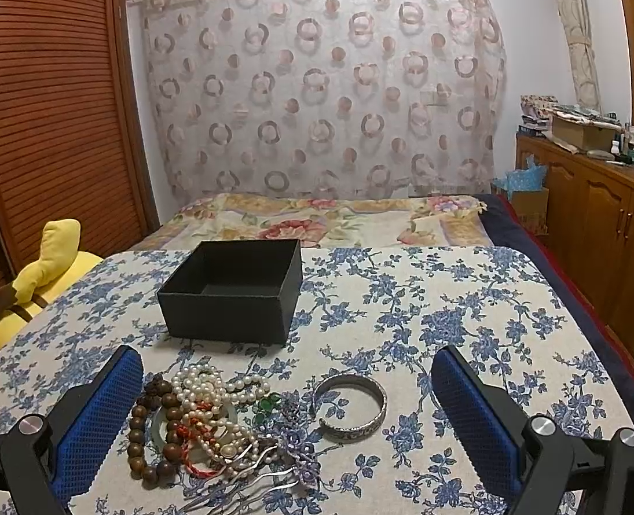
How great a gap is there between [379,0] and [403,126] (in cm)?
81.9

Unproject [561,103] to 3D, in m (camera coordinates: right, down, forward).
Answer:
(1.652, -1.001, 1.799)

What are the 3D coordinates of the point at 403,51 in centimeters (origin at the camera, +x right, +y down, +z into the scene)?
(54.2, -122.5, 184.6)

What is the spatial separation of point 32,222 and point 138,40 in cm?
179.9

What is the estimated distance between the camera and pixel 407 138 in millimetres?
2077

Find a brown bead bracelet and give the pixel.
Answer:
(141, 433)

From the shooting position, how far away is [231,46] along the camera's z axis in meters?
1.91

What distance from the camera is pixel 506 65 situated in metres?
1.79

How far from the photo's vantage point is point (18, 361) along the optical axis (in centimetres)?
30.4

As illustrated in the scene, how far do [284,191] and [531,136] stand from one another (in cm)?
164.5

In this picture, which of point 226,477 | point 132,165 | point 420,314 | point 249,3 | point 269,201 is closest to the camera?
point 226,477

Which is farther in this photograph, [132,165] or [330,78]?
[330,78]

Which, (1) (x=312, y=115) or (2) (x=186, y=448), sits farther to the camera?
(1) (x=312, y=115)

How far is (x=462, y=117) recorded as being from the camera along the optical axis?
195.5 cm

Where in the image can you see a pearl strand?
(202, 387)

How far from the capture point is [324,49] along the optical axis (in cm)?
189.4

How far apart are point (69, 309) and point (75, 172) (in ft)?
2.69

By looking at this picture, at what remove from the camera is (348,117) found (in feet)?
6.78

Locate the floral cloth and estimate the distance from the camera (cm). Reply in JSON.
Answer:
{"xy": [434, 323], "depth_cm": 35.0}

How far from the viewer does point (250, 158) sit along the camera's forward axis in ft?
7.30
